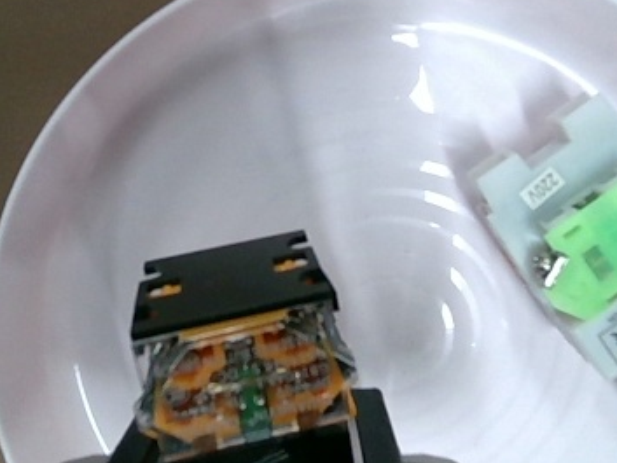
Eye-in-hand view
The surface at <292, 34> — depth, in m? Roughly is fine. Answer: approximately 0.15 metres
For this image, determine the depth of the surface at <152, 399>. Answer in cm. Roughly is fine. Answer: approximately 12 centimetres
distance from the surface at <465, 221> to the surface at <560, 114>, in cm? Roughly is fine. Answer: approximately 3 centimetres
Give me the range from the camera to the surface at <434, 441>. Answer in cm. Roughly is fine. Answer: approximately 18 centimetres
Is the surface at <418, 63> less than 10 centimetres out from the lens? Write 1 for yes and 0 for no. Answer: 0
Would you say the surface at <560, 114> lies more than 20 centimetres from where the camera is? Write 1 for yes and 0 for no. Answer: 0
